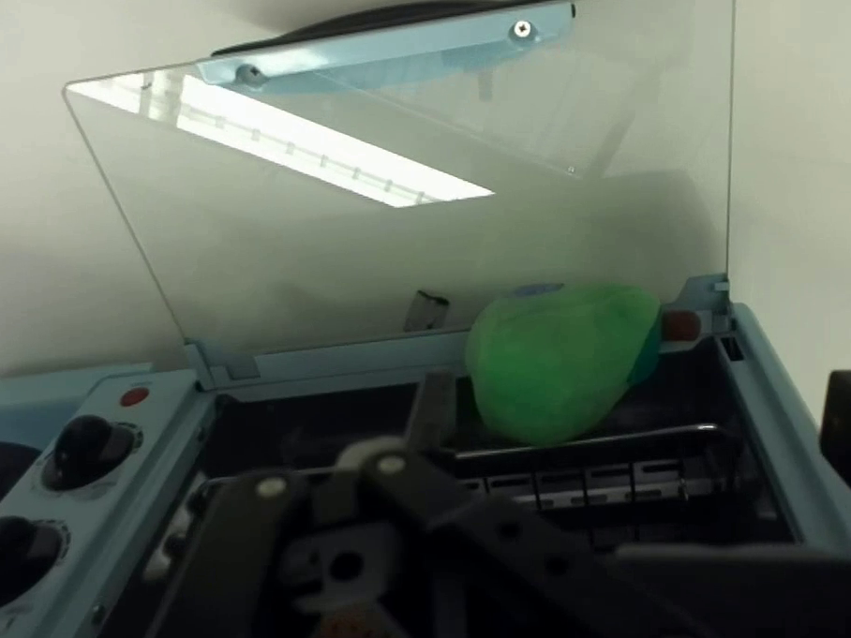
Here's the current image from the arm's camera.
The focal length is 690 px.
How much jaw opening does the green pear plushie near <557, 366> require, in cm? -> Probably around 7.7 cm.
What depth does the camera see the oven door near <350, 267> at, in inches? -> Roughly 13.5 in from the viewpoint.
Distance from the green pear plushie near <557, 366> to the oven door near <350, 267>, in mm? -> Best guess: 137 mm.
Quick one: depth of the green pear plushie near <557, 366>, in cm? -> 25.6 cm.
